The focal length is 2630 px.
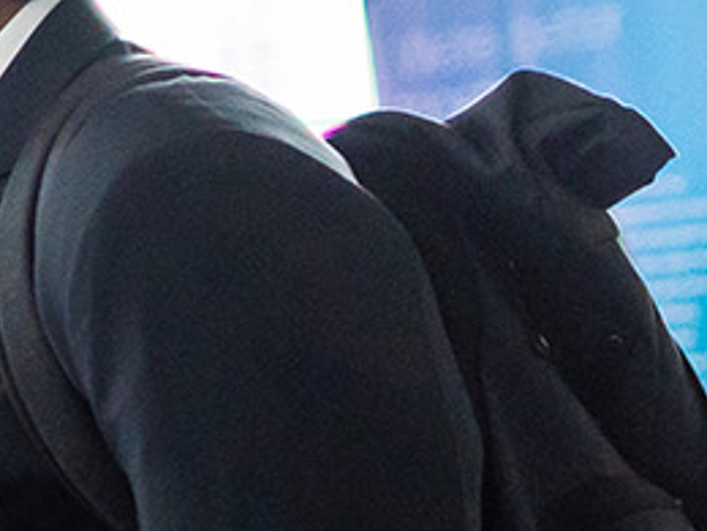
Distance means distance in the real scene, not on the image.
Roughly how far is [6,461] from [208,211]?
158mm

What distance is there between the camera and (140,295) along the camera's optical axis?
1055mm

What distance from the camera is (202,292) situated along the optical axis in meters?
1.04

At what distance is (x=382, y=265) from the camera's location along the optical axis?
1071 mm

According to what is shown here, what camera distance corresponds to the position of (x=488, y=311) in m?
1.17

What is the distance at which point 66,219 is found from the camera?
1.10 metres

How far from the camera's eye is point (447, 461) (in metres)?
1.08

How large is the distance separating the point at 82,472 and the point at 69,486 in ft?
0.08

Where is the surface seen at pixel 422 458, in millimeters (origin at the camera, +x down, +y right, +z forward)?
(74, 23, 1063)

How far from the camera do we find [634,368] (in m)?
1.24

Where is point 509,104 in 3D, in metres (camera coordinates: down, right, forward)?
(-0.07, 0.07, 1.27)

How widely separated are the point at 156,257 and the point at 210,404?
6cm

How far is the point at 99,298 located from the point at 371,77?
3.05 metres

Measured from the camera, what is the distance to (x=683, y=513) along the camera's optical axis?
1258 mm

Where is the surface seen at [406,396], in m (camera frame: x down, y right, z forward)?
(0.05, 0.02, 1.06)

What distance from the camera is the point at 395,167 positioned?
1.20 m
